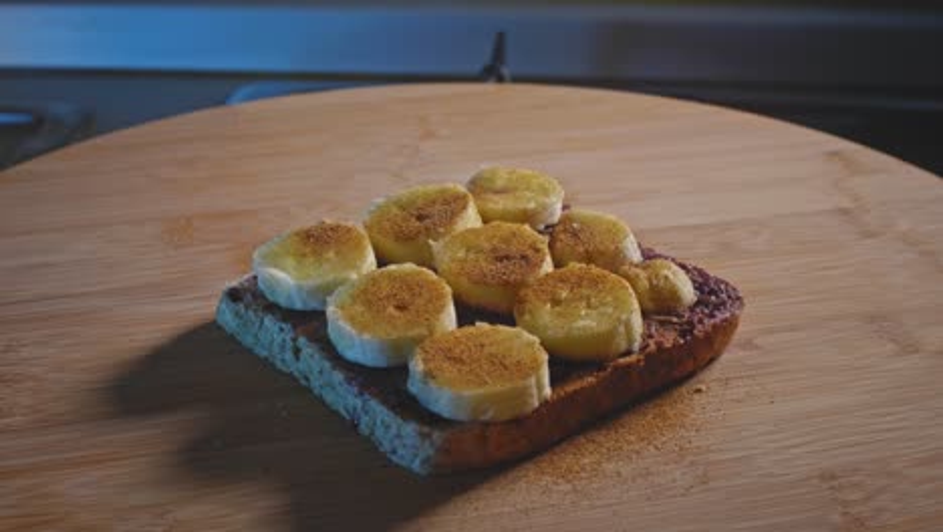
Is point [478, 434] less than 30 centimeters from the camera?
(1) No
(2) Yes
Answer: 1
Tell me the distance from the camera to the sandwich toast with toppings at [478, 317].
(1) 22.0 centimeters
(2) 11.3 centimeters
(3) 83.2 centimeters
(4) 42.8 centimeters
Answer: 4
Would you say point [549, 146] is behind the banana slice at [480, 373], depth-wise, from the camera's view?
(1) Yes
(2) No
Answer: 1
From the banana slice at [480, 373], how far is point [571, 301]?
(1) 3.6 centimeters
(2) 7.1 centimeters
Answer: 1
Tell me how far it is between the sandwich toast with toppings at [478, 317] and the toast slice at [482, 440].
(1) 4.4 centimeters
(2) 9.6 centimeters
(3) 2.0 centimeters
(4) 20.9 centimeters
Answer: 1
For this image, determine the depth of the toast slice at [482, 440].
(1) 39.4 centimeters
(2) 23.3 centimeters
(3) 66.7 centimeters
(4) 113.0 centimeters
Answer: 1
